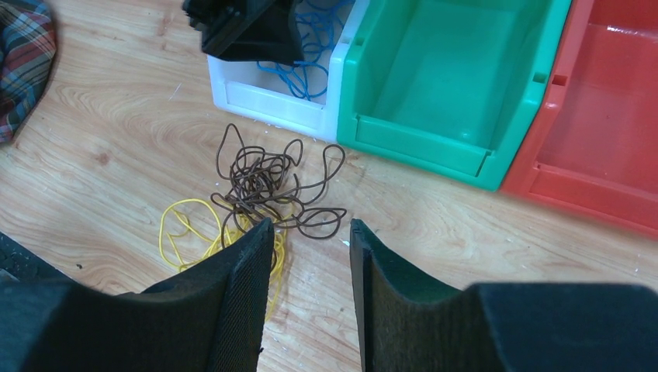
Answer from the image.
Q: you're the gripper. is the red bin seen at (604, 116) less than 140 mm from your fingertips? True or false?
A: false
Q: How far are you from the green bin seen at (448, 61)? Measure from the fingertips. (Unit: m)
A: ~0.219 m
